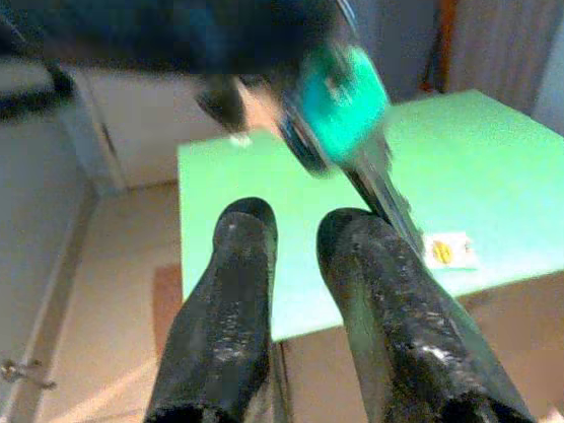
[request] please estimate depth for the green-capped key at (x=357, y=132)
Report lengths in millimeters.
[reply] 82 millimeters.
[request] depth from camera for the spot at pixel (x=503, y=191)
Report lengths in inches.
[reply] 21.8 inches.
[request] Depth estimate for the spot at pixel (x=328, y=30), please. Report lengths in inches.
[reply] 2.9 inches.
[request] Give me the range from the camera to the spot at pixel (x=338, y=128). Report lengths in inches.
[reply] 3.2 inches.
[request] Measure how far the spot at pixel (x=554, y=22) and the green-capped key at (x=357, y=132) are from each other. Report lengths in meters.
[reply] 0.935 meters.
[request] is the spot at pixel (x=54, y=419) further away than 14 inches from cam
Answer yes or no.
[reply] Yes.
